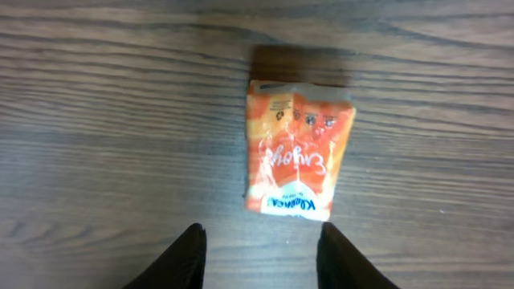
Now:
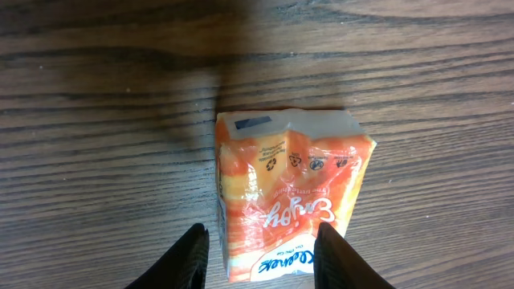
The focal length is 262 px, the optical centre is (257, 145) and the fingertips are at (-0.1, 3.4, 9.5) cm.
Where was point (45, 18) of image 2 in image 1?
[208, 5]
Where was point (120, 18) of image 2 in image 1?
[250, 11]
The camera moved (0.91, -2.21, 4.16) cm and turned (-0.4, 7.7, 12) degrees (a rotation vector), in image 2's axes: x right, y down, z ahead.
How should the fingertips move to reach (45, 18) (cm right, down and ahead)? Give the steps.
In image 1: (208, 5)
Lens distortion: small
Without the rotation = (208, 5) rotated by (0.4, -7.7, -12) degrees = (140, 14)
Shift in x = 140 - 45 = 95 px
Pixels from centre = 140 - 257 = -117 px
Depth = (focal length * move right - pixels from centre * move ahead) / shift = (262 * 0.91 - (-117) * 4.16) / 95 = (238.42 - (-486.72)) / 95 = 725.14 / 95 = 7.6 cm
Right of the camera = (x - centre x) * depth / focal length = (45 - 257) * 7.6 / 262 = -6.1 cm
Down from the camera = (y - centre y) * depth / focal length = (18 - 145) * 7.6 / 262 = -3.7 cm
From the fingertips = (right, down, depth) - fingertips = (-6.1, -3.7, 7.6) - (-0.1, 3.4, 9.5) = (-6.0, -7.1, -1.9) cm
If I closed now, would that point be between the fingertips? no
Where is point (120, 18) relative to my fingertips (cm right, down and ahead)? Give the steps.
In image 1: (250, 11)
Lens distortion: small
Without the rotation = (250, 11) rotated by (0.4, -7.7, -12) degrees = (186, 14)
Shift in x = 186 - 120 = 66 px
Pixels from centre = 186 - 257 = -71 px
Depth = (focal length * move right - pixels from centre * move ahead) / shift = (262 * 0.91 - (-71) * 4.16) / 66 = (238.42 - (-295.36)) / 66 = 533.78 / 66 = 8.1 cm
Right of the camera = (x - centre x) * depth / focal length = (120 - 257) * 8.1 / 262 = -4.2 cm
Down from the camera = (y - centre y) * depth / focal length = (18 - 145) * 8.1 / 262 = -3.9 cm
From the fingertips = (right, down, depth) - fingertips = (-4.2, -3.9, 8.1) - (-0.1, 3.4, 9.5) = (-4.1, -7.3, -1.4) cm
If I closed now, would that point be between the fingertips? no
